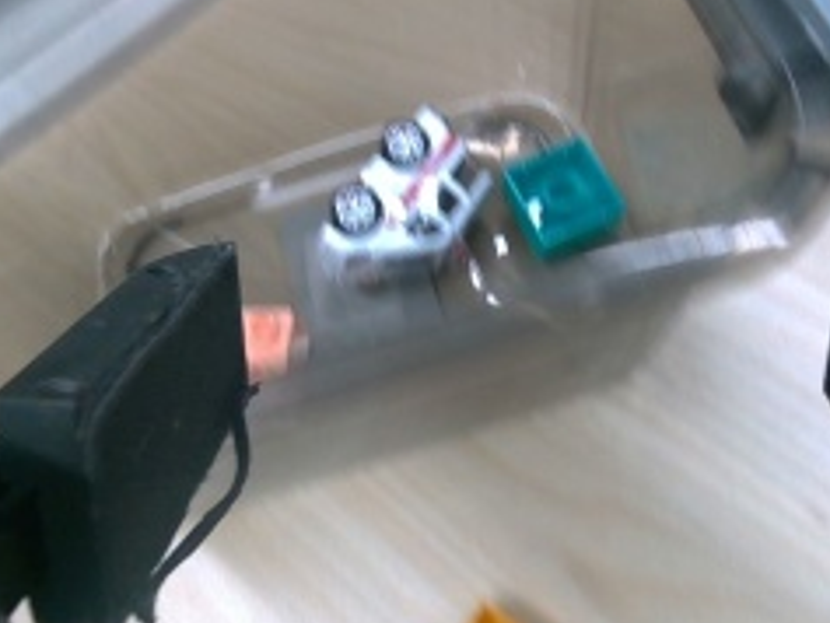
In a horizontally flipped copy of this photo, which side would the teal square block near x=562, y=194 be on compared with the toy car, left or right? left
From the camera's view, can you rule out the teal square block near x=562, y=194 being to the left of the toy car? yes
